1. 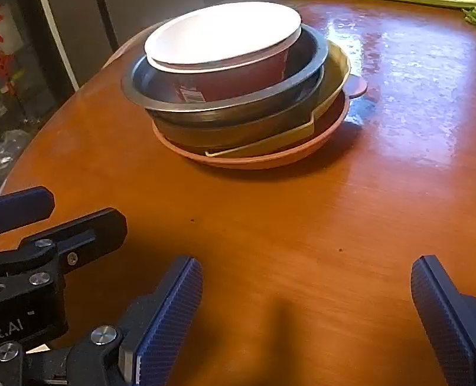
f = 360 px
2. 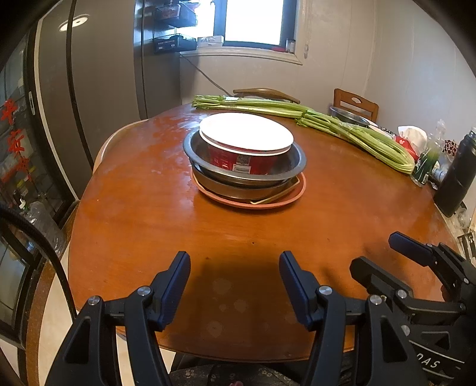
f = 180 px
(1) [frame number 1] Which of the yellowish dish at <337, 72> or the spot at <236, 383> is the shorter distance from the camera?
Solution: spot at <236, 383>
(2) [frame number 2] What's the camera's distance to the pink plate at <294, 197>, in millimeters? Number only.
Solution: 212
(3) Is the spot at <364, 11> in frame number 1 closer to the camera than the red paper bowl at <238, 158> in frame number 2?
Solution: no
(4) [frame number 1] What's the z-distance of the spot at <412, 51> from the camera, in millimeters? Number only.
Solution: 347
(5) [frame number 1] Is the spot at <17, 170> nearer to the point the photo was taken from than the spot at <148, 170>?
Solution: no
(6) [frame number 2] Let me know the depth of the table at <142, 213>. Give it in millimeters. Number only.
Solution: 212
